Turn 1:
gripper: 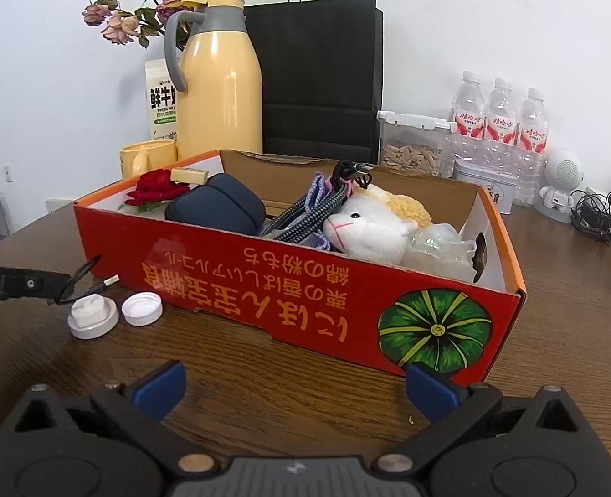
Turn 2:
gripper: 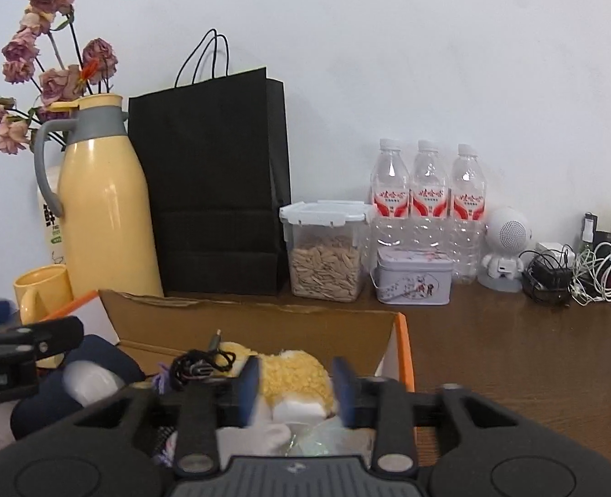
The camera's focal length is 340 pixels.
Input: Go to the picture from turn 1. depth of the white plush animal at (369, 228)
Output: 0.228 metres
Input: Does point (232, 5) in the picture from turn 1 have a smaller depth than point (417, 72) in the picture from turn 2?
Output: Yes
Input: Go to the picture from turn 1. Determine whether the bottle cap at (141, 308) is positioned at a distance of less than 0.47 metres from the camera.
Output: Yes
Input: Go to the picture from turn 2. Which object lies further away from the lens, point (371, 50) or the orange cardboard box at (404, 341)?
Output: Point (371, 50)
